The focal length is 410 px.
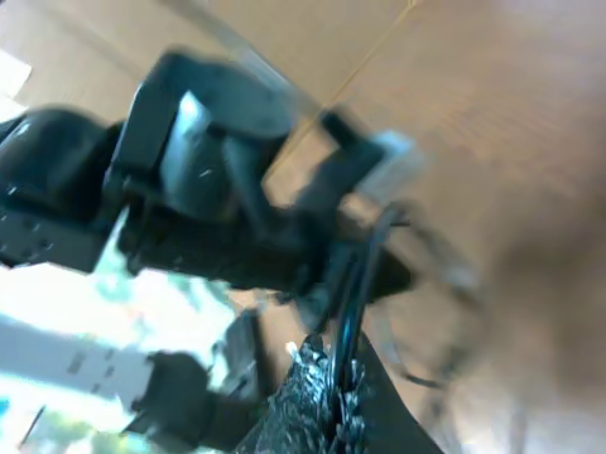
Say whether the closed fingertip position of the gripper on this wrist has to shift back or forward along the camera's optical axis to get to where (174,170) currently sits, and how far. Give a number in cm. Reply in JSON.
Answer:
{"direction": "forward", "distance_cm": 8.6}

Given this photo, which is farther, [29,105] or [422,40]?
[29,105]

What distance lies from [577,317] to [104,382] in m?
0.41

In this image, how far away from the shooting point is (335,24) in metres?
0.82

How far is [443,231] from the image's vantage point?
438 millimetres

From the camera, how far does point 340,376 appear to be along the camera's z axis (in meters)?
0.07

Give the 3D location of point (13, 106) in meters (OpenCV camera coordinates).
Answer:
(-0.546, -0.228, 0.798)

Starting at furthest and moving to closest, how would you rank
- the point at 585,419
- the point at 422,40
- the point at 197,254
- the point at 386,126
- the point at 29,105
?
the point at 29,105
the point at 422,40
the point at 386,126
the point at 585,419
the point at 197,254

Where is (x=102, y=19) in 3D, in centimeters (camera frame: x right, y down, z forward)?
(-36.0, -37.6, 75.4)

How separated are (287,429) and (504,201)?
398mm

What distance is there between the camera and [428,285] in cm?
41.5

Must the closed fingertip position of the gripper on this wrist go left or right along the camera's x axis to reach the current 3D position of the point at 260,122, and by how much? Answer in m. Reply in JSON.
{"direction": "left", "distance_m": 0.023}

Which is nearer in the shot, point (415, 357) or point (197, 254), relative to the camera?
point (197, 254)

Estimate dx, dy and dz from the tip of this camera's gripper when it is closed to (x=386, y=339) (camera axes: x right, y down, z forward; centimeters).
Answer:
(8.3, 8.3, 32.7)

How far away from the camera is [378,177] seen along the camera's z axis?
0.24m

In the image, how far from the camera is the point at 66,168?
0.671 ft

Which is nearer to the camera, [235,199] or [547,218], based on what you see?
[235,199]

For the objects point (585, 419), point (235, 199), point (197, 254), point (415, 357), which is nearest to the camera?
point (235, 199)

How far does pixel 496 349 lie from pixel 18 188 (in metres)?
0.34

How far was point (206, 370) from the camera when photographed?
0.47 meters

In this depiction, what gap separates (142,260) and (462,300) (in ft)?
0.94

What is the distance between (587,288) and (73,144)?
35.2 cm

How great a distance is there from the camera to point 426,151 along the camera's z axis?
1.762 feet

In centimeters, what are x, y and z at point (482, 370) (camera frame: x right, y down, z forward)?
(14.8, 11.7, 32.7)

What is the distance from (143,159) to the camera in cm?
18.3

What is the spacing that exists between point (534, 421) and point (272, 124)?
0.27 metres

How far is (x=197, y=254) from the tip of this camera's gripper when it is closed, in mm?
141
